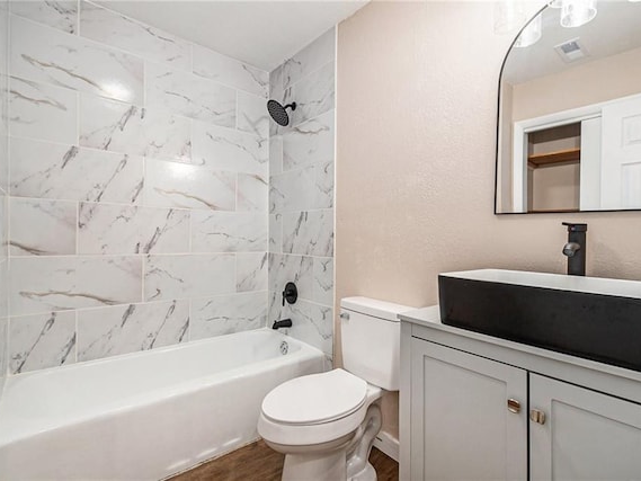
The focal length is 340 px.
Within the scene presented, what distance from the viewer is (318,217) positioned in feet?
7.43

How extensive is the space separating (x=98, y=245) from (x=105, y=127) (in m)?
0.68

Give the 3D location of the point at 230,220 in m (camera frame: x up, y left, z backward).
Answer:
(0.15, 0.65, -2.53)

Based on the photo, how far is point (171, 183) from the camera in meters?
2.29

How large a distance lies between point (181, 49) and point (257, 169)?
91 centimetres

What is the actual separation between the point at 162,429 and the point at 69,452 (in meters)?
0.34

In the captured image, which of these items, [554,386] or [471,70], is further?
[471,70]

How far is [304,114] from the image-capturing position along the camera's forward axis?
239 centimetres

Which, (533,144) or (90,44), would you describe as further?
(90,44)

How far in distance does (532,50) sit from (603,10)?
0.72 ft

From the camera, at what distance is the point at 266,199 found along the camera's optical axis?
8.90 ft

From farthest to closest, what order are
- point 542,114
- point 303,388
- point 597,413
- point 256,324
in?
point 256,324, point 303,388, point 542,114, point 597,413

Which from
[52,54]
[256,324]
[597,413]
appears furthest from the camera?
[256,324]

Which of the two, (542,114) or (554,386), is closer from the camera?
(554,386)

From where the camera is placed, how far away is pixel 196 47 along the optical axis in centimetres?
237

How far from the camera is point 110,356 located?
2.08 metres

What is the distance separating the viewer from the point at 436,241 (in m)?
1.57

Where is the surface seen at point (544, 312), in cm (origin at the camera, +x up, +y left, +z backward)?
(-19, -59, -87)

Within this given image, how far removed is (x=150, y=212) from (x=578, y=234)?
222 cm

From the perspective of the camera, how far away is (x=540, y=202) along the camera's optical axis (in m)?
1.23

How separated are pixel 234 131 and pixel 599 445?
8.31 ft

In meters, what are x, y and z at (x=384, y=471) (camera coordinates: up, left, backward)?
(-1.14, -0.32, -1.68)

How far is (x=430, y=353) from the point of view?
1137 millimetres
